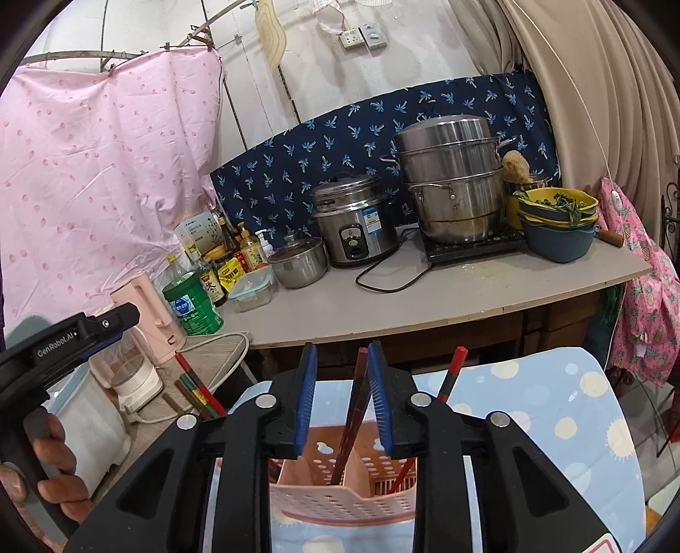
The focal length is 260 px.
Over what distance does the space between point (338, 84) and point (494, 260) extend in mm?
900

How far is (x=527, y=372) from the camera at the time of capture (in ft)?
1.05

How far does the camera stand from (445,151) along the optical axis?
0.51 m

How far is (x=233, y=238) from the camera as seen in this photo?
1.01m

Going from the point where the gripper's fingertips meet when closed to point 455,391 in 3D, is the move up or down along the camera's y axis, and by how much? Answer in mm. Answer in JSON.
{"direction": "down", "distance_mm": 125}

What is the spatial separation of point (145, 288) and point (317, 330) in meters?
0.44

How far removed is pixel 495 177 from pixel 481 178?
56 mm

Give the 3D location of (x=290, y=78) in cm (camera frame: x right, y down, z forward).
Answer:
(-22.3, -89.4, 86.1)

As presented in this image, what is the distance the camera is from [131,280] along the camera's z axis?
0.51 meters

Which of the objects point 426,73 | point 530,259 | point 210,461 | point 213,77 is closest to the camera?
point 210,461

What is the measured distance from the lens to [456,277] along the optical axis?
58.2 cm

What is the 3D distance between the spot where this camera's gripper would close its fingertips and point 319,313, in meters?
0.51

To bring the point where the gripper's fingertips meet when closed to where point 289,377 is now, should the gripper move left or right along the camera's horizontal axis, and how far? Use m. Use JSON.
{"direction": "left", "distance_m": 0.021}

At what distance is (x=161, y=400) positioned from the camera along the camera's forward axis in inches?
17.14

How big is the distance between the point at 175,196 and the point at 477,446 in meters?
1.14

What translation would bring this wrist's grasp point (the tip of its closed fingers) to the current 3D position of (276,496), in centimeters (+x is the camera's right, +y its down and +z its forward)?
(-6.5, 16.7, 6.0)

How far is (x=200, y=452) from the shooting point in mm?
58

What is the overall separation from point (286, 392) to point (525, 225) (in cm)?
68.6

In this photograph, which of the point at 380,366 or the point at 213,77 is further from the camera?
the point at 213,77

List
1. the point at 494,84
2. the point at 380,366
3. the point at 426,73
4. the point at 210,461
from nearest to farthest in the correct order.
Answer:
the point at 210,461, the point at 380,366, the point at 494,84, the point at 426,73

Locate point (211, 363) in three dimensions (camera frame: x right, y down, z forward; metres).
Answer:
(-0.293, 0.174, 0.521)

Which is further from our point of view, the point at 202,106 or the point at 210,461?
the point at 202,106

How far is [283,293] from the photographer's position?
2.657ft

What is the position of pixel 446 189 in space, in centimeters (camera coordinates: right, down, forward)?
(24.3, -22.4, 54.9)

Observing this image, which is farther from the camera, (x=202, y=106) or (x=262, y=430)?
(x=202, y=106)

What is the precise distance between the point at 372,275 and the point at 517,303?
40.1 cm

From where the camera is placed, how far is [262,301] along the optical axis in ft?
2.53
